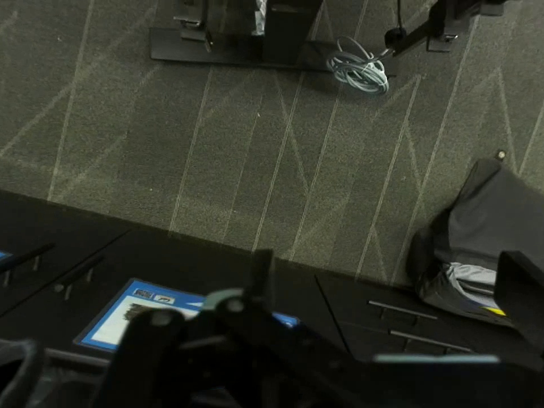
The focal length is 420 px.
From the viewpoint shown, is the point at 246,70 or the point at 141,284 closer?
the point at 141,284

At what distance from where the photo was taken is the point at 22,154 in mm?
1102

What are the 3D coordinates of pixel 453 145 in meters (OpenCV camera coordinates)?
(0.513, -0.165, 1.135)

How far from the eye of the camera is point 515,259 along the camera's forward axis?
0.456 feet

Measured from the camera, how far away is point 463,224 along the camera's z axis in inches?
42.16

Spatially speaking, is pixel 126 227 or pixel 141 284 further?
pixel 126 227

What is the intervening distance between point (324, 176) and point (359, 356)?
1.929 ft

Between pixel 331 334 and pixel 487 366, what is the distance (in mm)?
627

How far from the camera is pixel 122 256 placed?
2.662 feet

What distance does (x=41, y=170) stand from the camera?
1107 millimetres

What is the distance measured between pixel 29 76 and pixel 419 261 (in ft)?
3.578

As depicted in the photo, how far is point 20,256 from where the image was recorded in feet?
2.090

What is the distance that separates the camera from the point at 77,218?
0.985 m

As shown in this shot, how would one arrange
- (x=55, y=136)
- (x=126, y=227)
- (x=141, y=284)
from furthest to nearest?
(x=55, y=136) > (x=126, y=227) > (x=141, y=284)

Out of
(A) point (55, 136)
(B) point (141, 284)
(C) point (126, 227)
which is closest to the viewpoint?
(B) point (141, 284)

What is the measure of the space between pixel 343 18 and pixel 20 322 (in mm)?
971

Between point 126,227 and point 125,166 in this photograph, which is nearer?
point 126,227

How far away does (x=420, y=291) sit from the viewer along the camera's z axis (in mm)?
1040

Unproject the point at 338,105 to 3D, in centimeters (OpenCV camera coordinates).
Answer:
(18.0, -26.6, 110.7)

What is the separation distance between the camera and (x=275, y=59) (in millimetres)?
1013

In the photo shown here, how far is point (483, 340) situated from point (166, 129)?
90.6cm

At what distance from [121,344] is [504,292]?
0.129 m

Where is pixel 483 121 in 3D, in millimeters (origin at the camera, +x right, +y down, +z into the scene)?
(596, -234, 1128)
